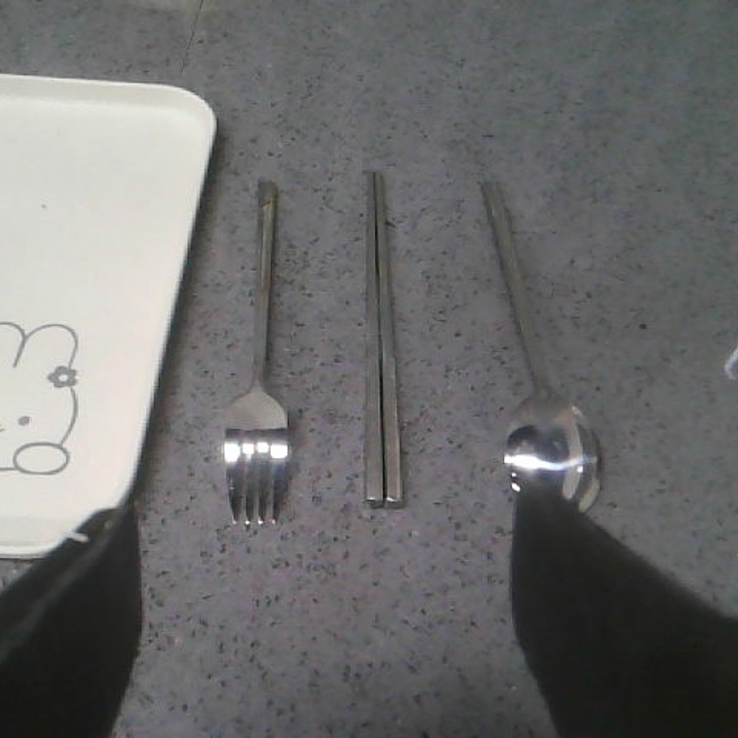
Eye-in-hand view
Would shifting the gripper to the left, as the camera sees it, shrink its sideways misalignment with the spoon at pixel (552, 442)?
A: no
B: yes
A: no

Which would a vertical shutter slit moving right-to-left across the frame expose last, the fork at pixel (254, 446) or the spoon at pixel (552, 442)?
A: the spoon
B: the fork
B: the fork

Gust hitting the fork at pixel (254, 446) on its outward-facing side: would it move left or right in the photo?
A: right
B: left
A: right

